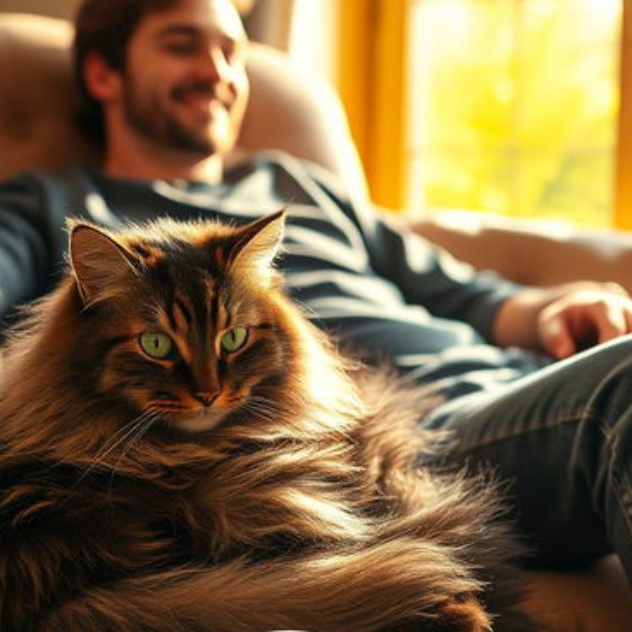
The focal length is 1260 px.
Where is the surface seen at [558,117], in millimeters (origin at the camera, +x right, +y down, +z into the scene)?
(624, -508, 3248)

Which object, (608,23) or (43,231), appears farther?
(608,23)

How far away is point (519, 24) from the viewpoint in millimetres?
3276

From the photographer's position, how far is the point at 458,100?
3375mm

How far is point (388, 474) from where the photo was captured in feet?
3.80

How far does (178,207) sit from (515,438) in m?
0.89

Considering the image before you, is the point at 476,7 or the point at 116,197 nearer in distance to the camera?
the point at 116,197

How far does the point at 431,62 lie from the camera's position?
340 centimetres

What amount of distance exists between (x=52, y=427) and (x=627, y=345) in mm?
612

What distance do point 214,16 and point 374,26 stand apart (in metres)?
1.27

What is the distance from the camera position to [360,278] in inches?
80.8

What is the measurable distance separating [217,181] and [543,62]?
1.30 m

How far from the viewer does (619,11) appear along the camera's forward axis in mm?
3138

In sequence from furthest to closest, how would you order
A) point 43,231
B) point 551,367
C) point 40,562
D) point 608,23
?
point 608,23 > point 43,231 > point 551,367 > point 40,562

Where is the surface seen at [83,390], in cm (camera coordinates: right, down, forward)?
(-19, 6, 105)

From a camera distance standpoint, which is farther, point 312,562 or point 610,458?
point 610,458

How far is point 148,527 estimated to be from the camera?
3.32ft

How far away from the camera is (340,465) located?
3.65 ft

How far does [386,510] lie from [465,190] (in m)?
2.36

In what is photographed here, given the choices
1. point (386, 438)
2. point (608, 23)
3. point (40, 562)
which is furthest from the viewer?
point (608, 23)

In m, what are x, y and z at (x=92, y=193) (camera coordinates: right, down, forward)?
(-0.36, -0.20, 2.08)

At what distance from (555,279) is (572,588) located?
1.11 metres

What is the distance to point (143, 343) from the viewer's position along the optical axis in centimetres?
103
